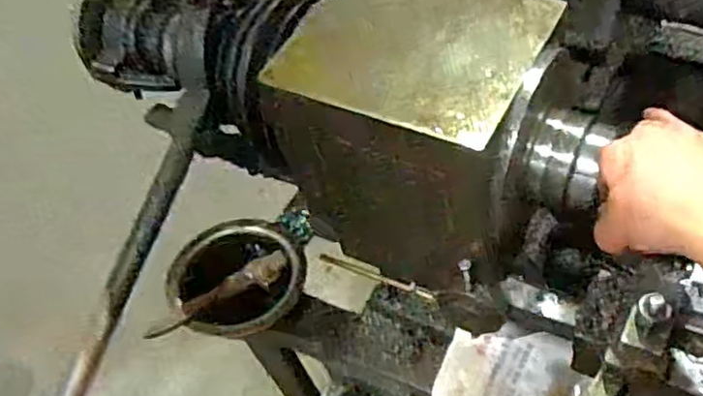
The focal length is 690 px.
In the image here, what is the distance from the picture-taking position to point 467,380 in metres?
0.633

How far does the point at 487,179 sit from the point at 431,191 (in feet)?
0.238

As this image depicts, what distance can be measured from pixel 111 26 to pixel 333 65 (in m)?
0.247

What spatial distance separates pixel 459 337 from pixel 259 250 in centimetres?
23.0

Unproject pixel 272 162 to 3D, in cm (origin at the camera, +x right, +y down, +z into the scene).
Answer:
(-6.5, -2.9, 63.0)

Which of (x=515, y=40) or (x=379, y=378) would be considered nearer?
(x=515, y=40)

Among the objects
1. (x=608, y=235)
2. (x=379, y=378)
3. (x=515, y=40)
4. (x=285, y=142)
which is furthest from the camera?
(x=379, y=378)

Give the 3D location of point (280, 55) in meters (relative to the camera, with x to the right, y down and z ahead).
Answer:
(-0.046, -0.097, 0.513)

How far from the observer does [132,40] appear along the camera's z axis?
2.158ft

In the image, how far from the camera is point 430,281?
1.925 ft

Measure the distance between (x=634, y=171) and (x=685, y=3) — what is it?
360mm

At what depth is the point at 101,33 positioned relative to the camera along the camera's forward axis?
2.143 ft

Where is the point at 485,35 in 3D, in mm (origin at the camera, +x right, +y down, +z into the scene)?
(97, -114, 495)

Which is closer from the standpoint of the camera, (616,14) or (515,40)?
(515,40)

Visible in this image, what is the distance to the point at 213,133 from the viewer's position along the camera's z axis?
62.1 centimetres

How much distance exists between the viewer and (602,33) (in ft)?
2.182

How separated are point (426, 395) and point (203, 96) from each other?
1.131 ft

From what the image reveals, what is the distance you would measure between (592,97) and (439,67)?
0.304 meters

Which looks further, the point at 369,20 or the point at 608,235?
the point at 369,20

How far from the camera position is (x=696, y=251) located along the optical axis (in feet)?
1.165

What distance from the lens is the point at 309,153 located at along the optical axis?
0.604 metres

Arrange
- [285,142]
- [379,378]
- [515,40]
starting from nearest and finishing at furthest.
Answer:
1. [515,40]
2. [285,142]
3. [379,378]

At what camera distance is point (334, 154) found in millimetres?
591
